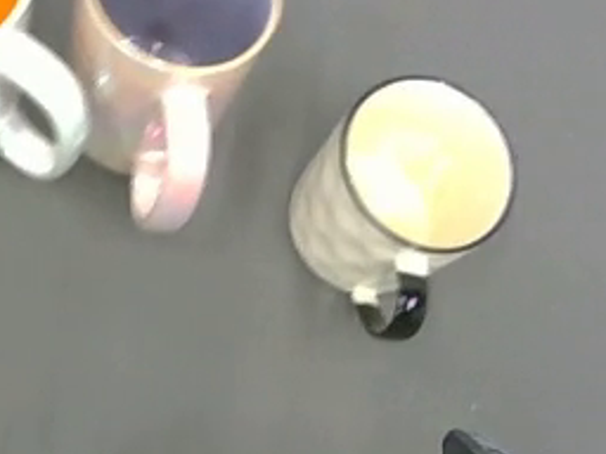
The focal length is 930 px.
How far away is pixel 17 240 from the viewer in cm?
45.3

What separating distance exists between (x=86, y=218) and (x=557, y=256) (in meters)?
0.273

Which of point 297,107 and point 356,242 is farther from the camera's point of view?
point 297,107

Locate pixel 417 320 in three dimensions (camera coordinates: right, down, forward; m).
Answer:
(0.051, 0.043, 0.432)

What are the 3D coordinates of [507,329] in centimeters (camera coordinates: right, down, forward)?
(11.2, 5.8, 53.2)

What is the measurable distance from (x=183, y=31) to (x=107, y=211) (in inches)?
3.86

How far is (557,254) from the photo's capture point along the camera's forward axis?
0.561 m

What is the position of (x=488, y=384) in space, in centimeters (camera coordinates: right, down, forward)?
(10.0, 8.7, 51.6)

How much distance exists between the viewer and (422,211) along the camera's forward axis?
1.601 feet

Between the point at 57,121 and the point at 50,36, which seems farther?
the point at 50,36

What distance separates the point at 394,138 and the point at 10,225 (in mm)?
198

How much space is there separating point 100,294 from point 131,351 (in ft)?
0.108

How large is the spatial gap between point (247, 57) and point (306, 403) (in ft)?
0.593

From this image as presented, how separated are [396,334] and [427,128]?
4.22 inches

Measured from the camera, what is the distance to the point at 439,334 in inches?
20.32

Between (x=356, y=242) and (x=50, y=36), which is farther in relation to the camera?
(x=50, y=36)

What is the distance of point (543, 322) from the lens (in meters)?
0.541

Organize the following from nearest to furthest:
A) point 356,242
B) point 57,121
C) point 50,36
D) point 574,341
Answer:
point 57,121 → point 356,242 → point 50,36 → point 574,341

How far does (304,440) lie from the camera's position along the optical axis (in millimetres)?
468

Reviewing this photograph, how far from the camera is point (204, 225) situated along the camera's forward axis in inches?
19.34

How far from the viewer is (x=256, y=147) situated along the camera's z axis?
0.518 metres

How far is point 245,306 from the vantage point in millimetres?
483

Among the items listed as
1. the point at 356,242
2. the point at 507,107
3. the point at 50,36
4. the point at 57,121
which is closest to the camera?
the point at 57,121
